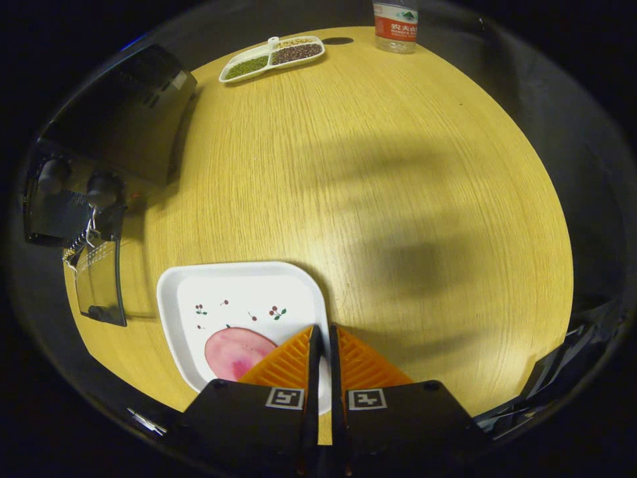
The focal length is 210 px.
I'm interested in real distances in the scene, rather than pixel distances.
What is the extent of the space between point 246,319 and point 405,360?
122 millimetres

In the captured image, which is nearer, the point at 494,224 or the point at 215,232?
the point at 494,224

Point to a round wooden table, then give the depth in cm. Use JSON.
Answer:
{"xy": [379, 199], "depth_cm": 14.2}

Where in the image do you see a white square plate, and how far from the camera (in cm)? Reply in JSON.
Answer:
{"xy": [246, 292], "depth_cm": 15.1}

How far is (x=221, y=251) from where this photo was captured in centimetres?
16.1

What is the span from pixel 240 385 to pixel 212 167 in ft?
0.671

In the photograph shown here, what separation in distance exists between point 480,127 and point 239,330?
30.4cm

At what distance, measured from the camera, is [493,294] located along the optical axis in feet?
0.358

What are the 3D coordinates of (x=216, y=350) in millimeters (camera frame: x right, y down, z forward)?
(-90, 108, 144)

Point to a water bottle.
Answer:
(395, 25)

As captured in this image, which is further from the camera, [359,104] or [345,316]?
[359,104]

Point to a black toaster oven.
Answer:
(120, 119)

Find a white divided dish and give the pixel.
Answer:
(271,58)

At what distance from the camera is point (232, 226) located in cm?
16.2

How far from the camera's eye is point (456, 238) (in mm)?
125

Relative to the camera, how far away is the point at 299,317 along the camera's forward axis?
5.52 inches

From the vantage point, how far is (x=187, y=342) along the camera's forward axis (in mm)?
152

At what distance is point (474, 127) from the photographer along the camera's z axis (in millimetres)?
135

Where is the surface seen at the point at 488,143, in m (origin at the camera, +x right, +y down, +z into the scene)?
(0.155, -0.104, 0.130)

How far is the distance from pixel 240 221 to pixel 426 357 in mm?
183

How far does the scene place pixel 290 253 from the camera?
0.489 feet
